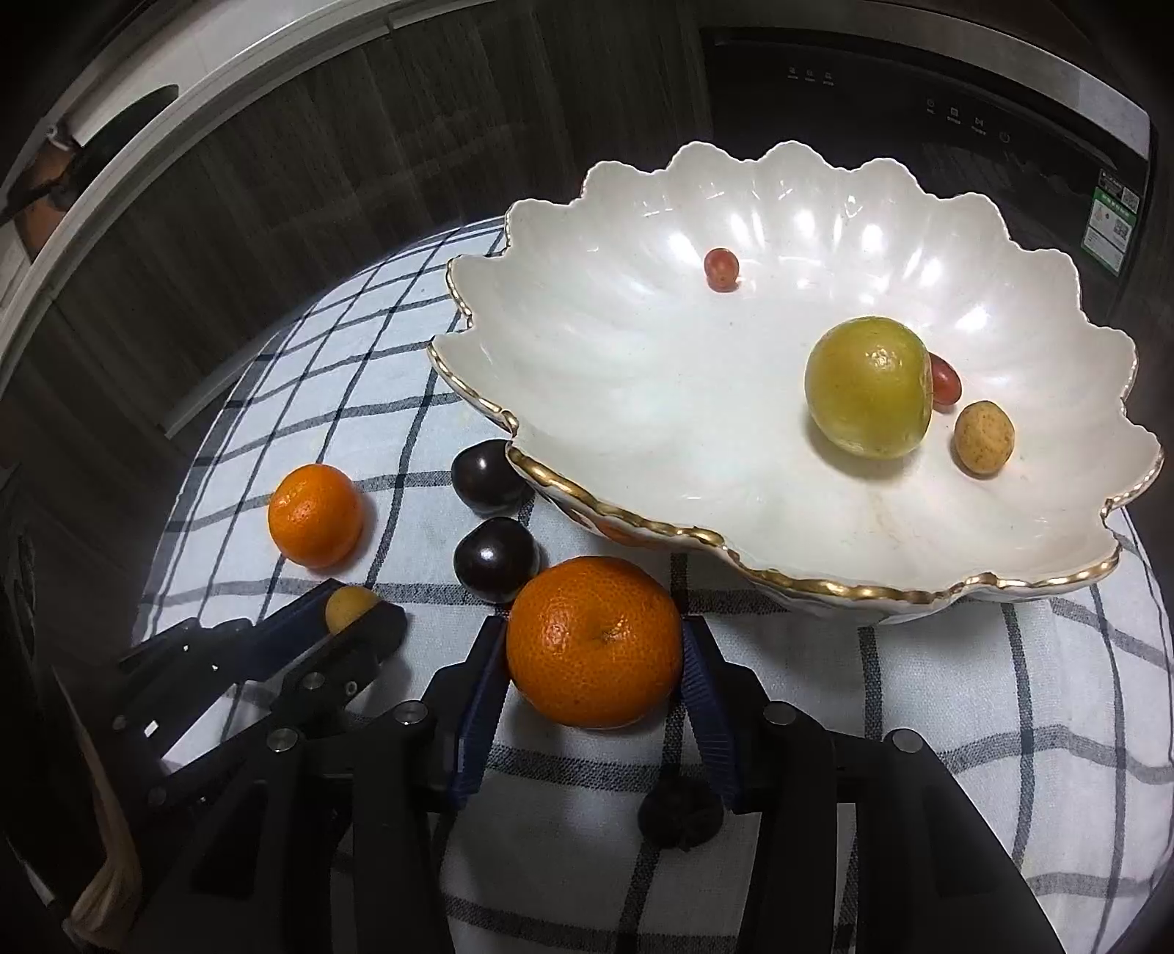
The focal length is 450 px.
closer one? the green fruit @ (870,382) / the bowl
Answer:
That would be the green fruit.
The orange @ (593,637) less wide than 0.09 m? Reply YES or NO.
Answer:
YES.
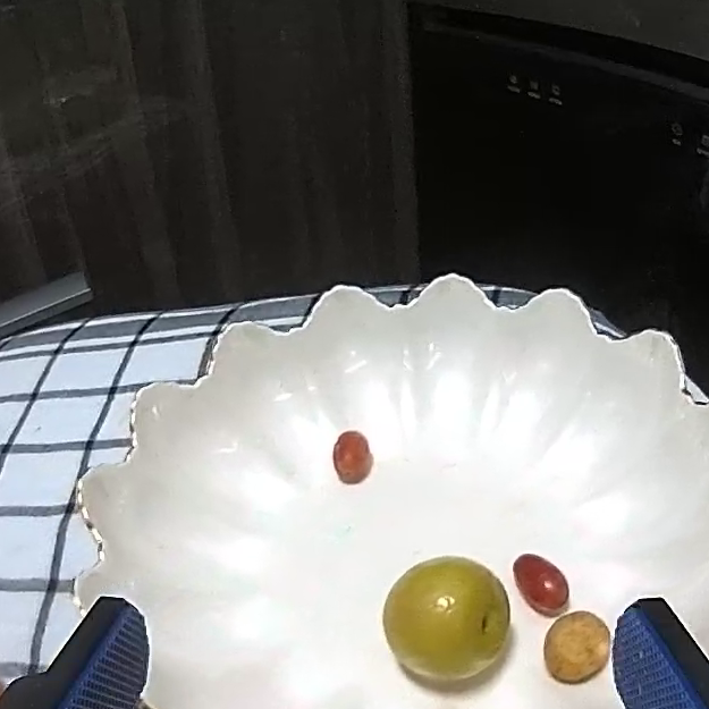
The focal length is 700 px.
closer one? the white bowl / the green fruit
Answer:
That would be the green fruit.
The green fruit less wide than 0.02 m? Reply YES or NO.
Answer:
NO.
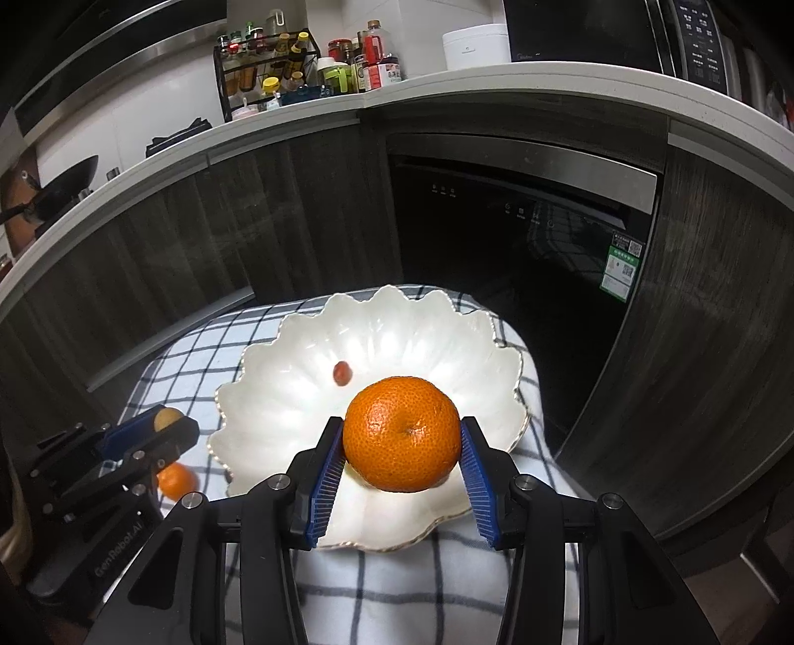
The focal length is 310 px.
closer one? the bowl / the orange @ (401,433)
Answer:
That would be the orange.
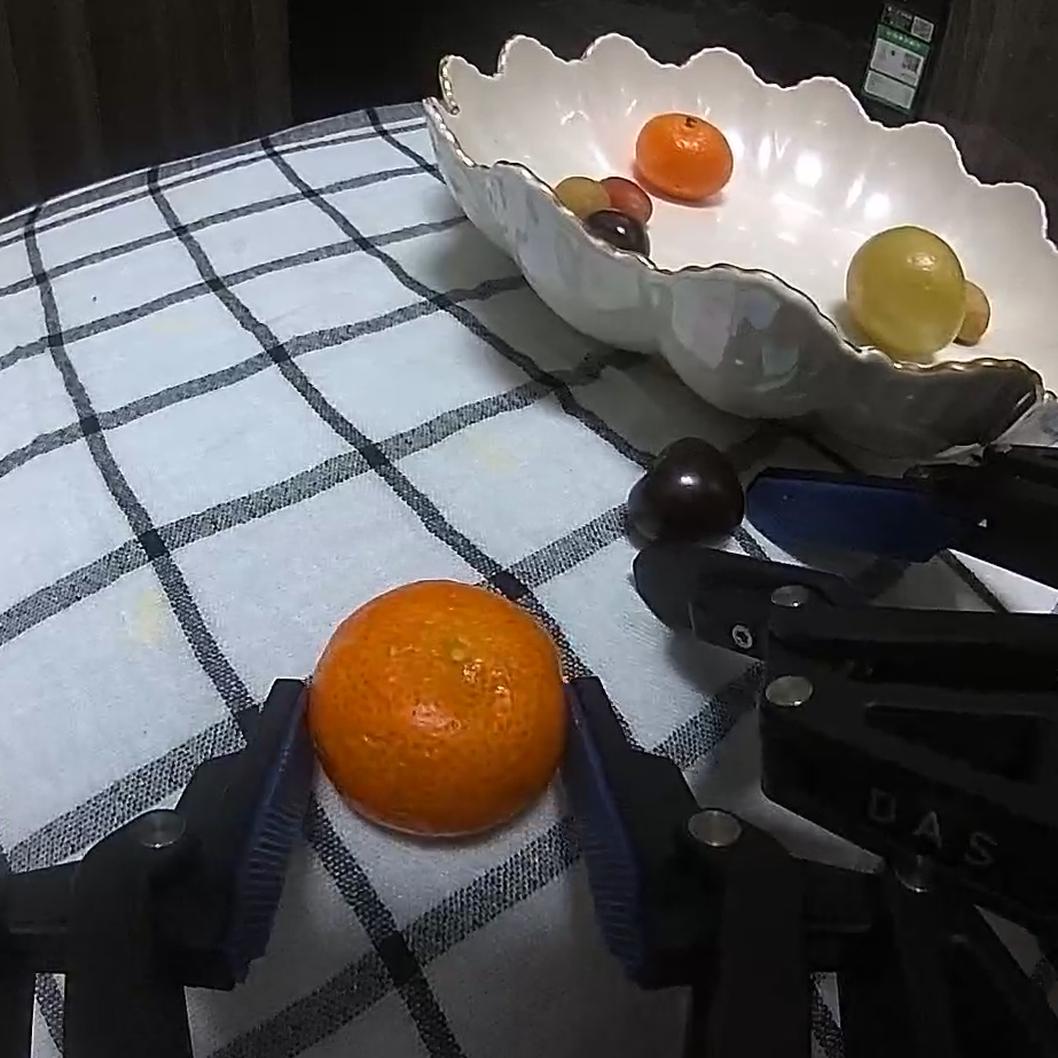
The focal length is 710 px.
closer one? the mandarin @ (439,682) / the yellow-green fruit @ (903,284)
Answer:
That would be the mandarin.
